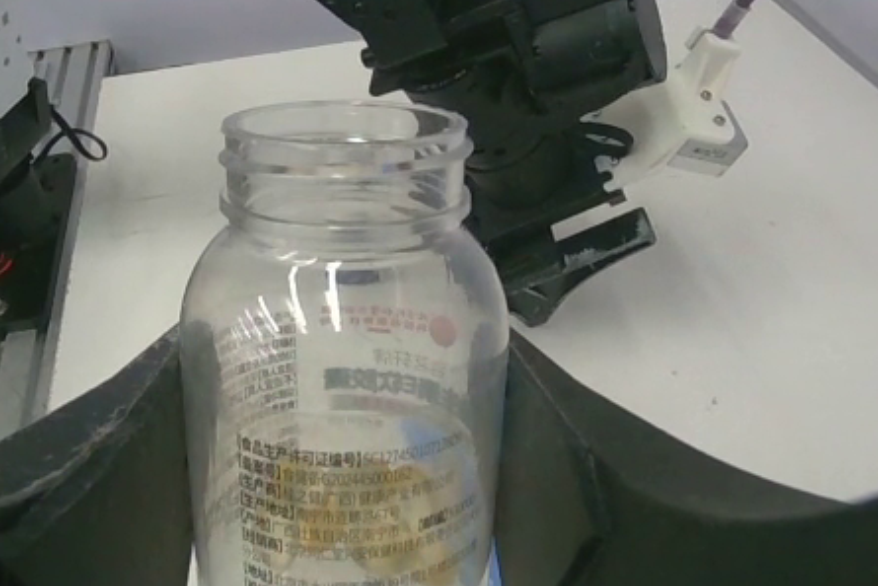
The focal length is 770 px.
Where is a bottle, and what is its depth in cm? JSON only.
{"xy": [344, 322], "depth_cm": 10.4}
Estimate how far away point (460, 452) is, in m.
0.111
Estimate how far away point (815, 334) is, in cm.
49.0
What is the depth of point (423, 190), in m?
0.106
